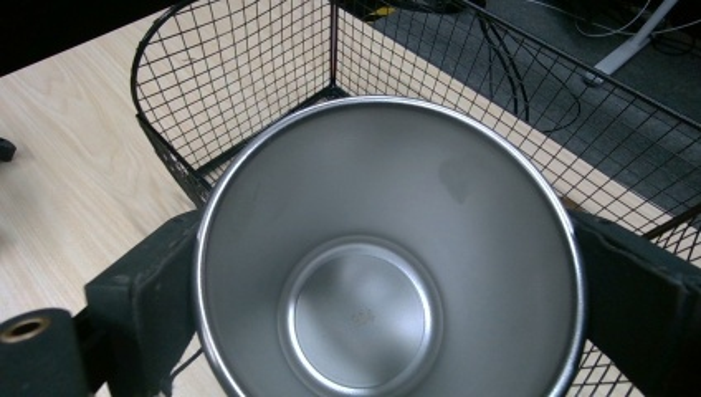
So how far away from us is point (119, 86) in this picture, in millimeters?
about 409 mm
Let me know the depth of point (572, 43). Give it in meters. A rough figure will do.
about 1.52 m
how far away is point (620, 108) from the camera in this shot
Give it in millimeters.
about 1326 mm
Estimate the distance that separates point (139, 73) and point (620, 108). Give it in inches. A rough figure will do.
about 61 in
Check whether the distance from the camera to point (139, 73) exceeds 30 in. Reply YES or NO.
NO
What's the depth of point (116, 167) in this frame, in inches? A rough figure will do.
about 14 in
